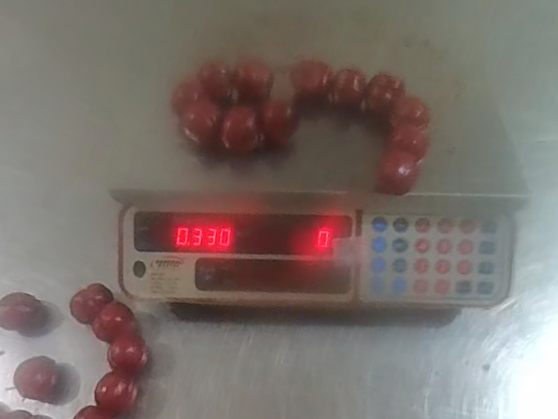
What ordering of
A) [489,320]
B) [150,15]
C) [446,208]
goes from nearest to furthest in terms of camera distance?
[446,208] → [489,320] → [150,15]

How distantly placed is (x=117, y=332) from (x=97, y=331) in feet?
0.059

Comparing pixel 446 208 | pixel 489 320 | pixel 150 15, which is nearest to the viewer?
pixel 446 208

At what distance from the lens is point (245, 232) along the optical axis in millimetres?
424

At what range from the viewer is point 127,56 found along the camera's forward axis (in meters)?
0.878

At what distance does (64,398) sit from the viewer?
42.2 cm

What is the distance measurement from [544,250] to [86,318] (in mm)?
463

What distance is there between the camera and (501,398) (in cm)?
41.6

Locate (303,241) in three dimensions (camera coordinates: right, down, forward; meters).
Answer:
(0.021, 0.029, 0.419)

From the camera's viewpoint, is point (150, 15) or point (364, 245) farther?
point (150, 15)

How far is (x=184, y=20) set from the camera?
89.1cm

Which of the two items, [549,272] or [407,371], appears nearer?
[407,371]

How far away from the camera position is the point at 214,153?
0.426m

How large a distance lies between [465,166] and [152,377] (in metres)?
0.337

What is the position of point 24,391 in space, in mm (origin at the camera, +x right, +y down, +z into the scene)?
(-218, 156, 406)

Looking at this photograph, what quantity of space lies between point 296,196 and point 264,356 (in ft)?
0.492

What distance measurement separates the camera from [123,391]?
15.59 inches

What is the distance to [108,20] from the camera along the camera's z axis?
2.803 feet

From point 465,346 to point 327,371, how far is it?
5.15 inches

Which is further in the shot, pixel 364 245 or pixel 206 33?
pixel 206 33

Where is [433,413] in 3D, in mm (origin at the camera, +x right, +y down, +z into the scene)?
(134, 178, 412)

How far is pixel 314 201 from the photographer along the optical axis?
1.362ft

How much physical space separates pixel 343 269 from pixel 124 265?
0.638 ft
